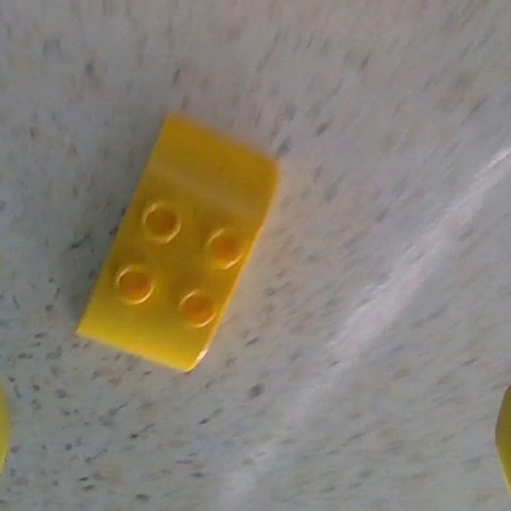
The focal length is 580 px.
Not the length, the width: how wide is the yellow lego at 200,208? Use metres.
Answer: 0.031
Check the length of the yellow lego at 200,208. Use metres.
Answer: 0.059
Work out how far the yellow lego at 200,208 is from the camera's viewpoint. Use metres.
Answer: 0.136
